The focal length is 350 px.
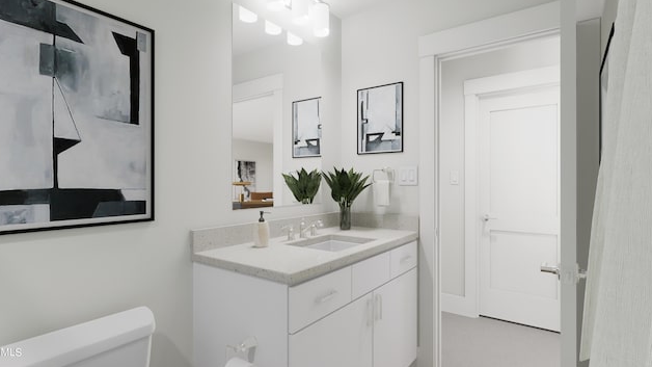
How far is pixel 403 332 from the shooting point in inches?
82.5

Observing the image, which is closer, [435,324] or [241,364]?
[241,364]

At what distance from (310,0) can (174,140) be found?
1366mm

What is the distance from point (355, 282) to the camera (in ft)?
5.40

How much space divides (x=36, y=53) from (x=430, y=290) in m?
2.26

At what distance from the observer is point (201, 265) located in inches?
61.5

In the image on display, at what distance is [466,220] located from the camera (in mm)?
3230

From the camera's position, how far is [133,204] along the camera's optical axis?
138 centimetres

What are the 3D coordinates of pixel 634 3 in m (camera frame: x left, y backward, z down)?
(-0.34, -0.39, -0.20)

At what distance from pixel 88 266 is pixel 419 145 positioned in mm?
1878

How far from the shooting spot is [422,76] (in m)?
2.26

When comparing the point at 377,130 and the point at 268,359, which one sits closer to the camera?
the point at 268,359

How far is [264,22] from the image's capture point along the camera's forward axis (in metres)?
2.00

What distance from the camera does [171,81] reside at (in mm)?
1517

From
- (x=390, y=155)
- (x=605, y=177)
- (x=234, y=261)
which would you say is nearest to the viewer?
(x=605, y=177)

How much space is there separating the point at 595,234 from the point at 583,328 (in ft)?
0.70

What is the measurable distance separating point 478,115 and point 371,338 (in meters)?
2.30

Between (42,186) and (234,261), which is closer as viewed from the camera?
(42,186)

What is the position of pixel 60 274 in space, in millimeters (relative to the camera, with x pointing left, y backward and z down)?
(908, -1190, 312)

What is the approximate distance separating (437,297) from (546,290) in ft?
4.22

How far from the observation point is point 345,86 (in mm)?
2604

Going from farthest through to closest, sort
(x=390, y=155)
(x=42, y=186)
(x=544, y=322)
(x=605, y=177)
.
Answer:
(x=544, y=322) > (x=390, y=155) > (x=42, y=186) > (x=605, y=177)

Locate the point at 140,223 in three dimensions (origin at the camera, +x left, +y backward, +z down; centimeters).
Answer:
(75, -140, 16)
